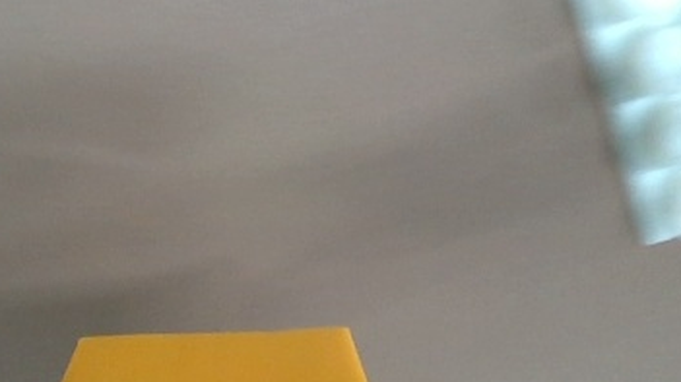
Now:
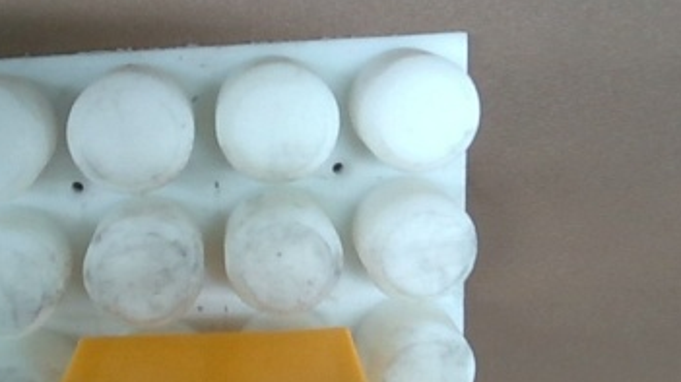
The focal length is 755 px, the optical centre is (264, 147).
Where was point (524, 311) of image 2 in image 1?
out of view
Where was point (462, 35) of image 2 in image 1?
out of view
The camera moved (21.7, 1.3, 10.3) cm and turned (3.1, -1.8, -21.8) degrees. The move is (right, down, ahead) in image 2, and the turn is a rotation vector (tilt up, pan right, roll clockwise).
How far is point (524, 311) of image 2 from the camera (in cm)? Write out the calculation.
Match in image 1: out of view, so can't triangulate
Estimated depth ≈ 20.6 cm
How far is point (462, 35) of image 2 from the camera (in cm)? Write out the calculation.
Match in image 1: out of view, so can't triangulate
Estimated depth ≈ 18.4 cm
